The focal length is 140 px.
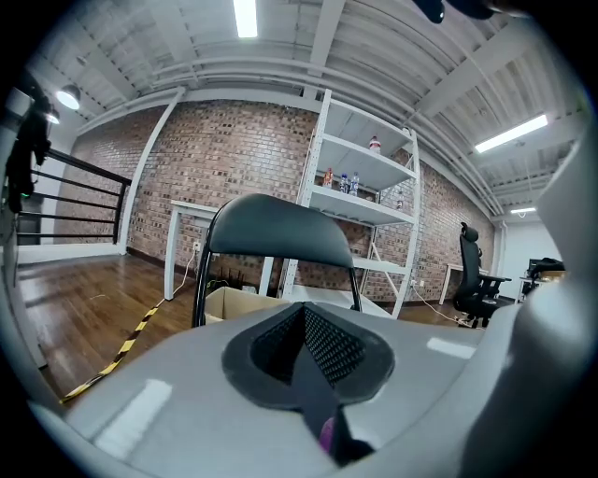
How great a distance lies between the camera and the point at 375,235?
1569 millimetres

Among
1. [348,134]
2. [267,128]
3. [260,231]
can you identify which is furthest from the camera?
[267,128]

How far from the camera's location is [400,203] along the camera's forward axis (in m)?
1.07

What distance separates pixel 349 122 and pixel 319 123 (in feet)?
1.54

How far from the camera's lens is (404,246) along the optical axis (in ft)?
5.61

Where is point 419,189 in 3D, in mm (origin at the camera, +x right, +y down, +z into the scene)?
(1085, -414, 1018)

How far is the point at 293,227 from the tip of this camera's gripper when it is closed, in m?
0.31

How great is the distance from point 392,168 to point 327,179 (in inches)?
24.22

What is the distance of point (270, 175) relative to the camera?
148.4cm

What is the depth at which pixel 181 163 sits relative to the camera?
1335 mm

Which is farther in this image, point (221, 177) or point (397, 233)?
point (397, 233)

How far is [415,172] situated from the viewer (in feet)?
3.37

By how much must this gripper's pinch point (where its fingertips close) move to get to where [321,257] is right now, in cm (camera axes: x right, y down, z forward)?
(6.2, 1.4, 32.1)

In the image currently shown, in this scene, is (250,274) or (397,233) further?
(397,233)

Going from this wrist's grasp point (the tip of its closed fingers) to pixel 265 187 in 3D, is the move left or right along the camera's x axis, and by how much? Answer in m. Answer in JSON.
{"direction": "left", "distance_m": 0.375}

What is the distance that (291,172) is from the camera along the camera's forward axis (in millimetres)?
1516

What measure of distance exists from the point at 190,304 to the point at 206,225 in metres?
0.66

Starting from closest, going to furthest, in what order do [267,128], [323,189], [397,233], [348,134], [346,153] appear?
[323,189] → [346,153] → [348,134] → [267,128] → [397,233]

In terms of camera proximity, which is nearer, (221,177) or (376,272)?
(221,177)

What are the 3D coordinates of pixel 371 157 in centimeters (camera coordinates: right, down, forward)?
(56.9, -62.0, 95.9)

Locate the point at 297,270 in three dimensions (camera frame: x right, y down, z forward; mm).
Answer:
(-19, 377, 1494)

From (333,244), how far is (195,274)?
1586 millimetres

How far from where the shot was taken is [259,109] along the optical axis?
1.45m

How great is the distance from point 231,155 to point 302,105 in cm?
119.0

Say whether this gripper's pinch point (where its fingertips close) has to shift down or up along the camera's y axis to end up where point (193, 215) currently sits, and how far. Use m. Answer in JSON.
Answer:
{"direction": "up", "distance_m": 0.196}

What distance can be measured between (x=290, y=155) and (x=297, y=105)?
2.814 feet

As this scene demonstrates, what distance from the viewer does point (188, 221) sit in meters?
1.36
